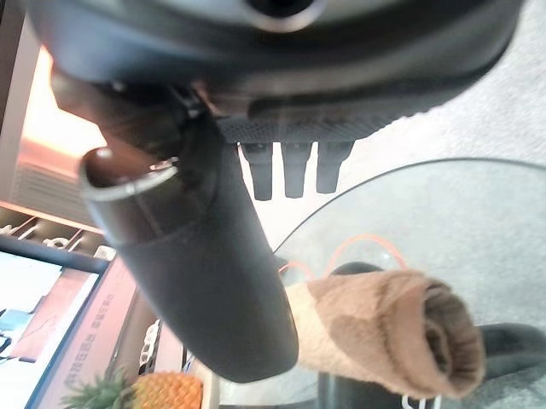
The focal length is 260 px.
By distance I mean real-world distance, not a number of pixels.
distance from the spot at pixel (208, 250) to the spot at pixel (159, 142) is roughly 2.6 cm
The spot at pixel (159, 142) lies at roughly 5.3 cm from the camera.
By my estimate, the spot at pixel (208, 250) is 6.1 cm from the camera.
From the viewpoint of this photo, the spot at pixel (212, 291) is 6.6 cm away.
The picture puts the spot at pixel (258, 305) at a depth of 7.4 cm.
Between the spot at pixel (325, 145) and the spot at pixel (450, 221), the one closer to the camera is the spot at pixel (325, 145).
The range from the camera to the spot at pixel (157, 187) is 5.0 cm.
